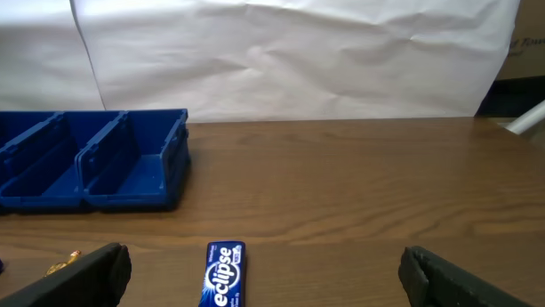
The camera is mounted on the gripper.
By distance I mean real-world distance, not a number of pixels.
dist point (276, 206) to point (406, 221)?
0.163 m
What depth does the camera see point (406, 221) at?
0.362 m
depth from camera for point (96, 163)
0.352 m
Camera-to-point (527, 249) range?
0.324 m
